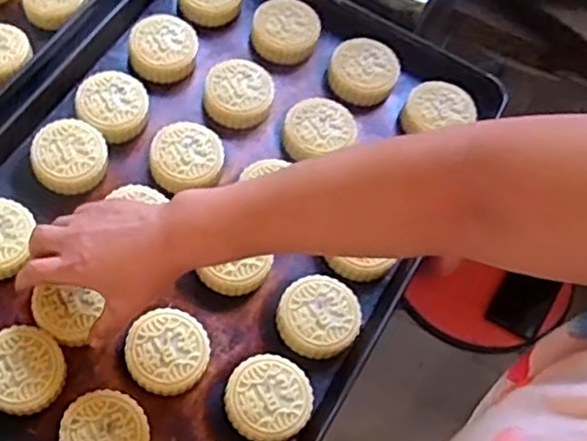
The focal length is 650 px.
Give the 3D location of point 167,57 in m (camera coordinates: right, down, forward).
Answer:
(-0.133, -0.166, 0.687)

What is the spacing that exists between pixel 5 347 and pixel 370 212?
1.038ft

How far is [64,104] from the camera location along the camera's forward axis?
66.0 cm

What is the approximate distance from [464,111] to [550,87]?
0.396 meters

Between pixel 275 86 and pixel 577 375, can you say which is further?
pixel 275 86

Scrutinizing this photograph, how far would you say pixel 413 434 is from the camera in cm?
140.5

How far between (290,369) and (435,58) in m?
0.389

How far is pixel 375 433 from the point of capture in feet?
4.567

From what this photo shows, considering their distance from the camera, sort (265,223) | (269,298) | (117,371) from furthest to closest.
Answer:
(269,298) > (117,371) > (265,223)

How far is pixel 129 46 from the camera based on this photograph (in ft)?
2.258

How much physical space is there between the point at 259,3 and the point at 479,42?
1.403 ft

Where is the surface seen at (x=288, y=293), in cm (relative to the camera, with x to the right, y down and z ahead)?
(-0.6, 6.6, 58.7)

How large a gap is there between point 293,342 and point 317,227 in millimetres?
191

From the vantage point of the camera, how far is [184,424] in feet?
1.742

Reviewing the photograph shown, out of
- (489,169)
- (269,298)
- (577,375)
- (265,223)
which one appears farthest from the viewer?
(269,298)

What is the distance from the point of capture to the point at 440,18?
3.443 ft

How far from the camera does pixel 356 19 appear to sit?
75.5 centimetres

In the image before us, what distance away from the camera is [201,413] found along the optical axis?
21.15 inches

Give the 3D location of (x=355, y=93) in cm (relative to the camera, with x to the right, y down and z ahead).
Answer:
(6.0, -13.0, 72.8)

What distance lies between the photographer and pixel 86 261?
1.555 ft

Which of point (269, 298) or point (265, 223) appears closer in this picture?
point (265, 223)

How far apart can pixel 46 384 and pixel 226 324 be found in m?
0.167

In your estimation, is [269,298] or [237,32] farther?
[237,32]
